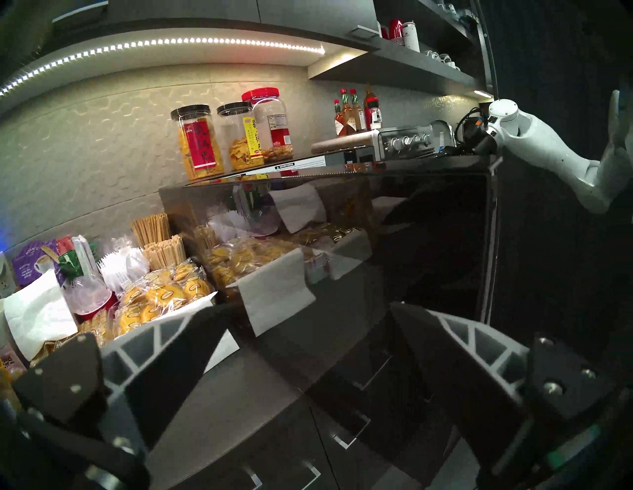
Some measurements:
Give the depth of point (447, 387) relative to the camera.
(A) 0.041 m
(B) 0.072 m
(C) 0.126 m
(B) 0.072 m

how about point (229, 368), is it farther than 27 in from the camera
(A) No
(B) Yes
(A) No

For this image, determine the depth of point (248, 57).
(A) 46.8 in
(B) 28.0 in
(B) 28.0 in

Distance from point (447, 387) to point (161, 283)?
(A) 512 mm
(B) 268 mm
(A) 512 mm

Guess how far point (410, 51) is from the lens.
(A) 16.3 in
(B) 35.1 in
(B) 35.1 in

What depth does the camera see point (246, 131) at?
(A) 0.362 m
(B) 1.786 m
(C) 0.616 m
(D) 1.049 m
(C) 0.616 m

